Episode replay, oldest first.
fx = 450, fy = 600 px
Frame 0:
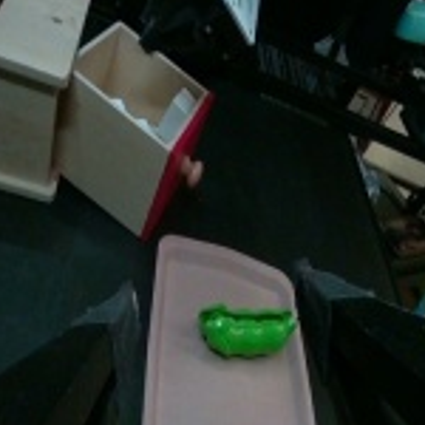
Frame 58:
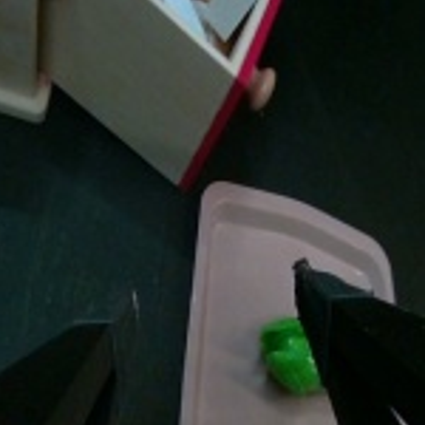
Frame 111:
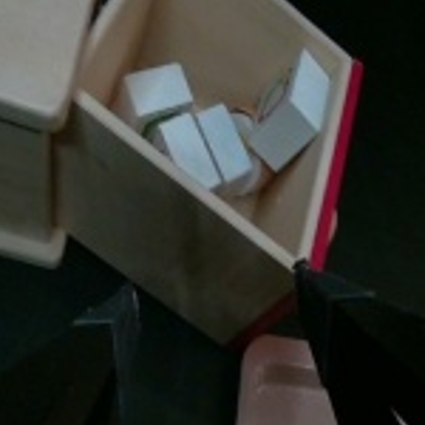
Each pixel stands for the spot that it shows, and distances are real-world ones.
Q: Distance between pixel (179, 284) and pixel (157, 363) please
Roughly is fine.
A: approximately 0.04 metres
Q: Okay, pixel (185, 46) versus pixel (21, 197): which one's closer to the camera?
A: pixel (21, 197)
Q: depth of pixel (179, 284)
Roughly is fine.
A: approximately 0.24 metres
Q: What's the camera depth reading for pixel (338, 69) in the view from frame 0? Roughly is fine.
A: approximately 0.86 metres
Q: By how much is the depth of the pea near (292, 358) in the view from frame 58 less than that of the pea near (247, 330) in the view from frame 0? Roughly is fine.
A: 0.14 metres
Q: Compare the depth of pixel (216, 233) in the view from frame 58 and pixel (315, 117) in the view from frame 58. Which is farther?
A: pixel (315, 117) in the view from frame 58
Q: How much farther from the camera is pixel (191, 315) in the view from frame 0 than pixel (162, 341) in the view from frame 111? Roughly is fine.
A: 0.16 metres
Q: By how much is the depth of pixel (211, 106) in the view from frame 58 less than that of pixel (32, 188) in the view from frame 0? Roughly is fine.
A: 0.17 metres
